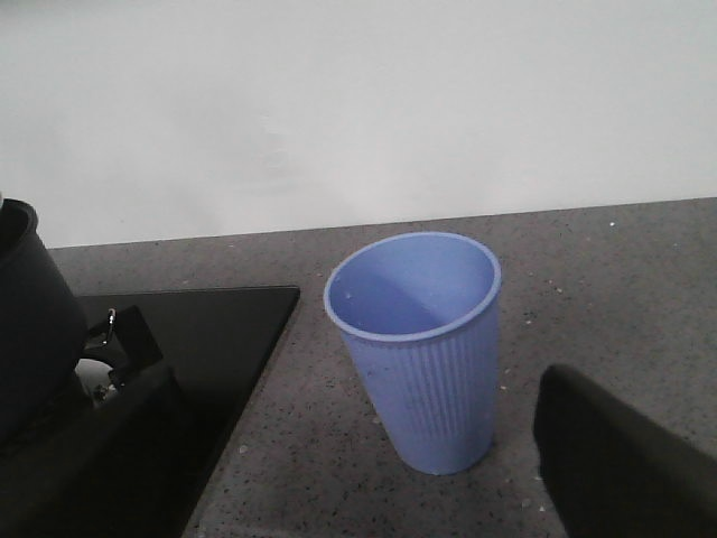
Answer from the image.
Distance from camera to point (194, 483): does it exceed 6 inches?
Yes

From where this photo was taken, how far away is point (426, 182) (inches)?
The camera is 19.4 inches from point (426, 182).

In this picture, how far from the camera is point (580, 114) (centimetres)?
43.1 centimetres from the camera.

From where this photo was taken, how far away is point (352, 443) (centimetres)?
The camera is 31.6 centimetres from point (352, 443).

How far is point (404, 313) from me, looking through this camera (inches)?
About 11.8 inches from the camera.

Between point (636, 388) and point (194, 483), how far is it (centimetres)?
Roughly 25.2 centimetres.

